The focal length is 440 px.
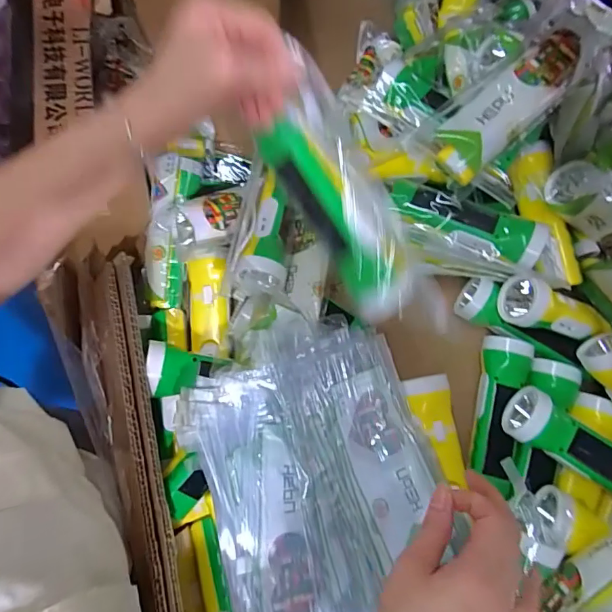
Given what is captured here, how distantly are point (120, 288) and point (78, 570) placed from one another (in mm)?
235

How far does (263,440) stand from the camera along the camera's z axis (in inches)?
15.35

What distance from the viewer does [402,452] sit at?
436mm

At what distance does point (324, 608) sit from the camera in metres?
0.369

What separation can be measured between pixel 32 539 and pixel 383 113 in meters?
0.456

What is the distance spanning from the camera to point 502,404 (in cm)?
46.2

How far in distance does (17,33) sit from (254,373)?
1.485 ft

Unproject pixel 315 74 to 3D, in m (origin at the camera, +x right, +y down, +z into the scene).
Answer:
(0.006, -0.153, 0.282)

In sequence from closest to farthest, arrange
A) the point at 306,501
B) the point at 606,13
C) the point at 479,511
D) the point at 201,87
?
the point at 201,87
the point at 479,511
the point at 306,501
the point at 606,13

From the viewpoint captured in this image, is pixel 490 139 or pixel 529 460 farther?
pixel 529 460

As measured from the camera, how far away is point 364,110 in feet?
1.520

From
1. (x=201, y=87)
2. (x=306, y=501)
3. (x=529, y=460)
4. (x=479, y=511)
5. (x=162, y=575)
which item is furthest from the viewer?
(x=529, y=460)

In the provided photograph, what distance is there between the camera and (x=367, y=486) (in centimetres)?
41.6

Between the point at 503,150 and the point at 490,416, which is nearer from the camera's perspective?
the point at 503,150

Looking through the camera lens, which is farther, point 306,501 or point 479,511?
point 306,501

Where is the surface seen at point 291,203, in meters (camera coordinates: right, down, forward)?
(-0.016, -0.112, 0.473)

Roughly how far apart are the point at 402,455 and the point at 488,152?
0.305m

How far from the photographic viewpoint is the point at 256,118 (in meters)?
0.303

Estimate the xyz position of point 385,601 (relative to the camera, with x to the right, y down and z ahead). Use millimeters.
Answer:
(48, 180, 278)

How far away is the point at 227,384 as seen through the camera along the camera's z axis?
15.33 inches

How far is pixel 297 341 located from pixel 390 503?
0.567 feet

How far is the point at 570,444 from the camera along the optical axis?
423 millimetres

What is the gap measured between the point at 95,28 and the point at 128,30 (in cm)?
3.4
